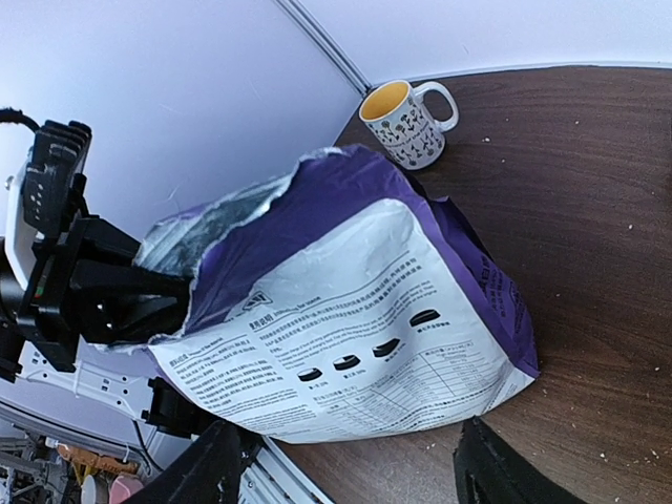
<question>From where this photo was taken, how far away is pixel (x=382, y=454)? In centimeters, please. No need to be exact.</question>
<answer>35</answer>
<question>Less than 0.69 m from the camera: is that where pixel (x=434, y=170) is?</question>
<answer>yep</answer>
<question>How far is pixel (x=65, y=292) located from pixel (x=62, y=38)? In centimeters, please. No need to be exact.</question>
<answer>57</answer>
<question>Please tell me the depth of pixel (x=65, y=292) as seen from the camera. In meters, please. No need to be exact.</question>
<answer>0.15</answer>
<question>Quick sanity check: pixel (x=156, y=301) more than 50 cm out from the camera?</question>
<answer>nope</answer>
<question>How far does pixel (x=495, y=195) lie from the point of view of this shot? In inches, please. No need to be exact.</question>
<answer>17</answer>
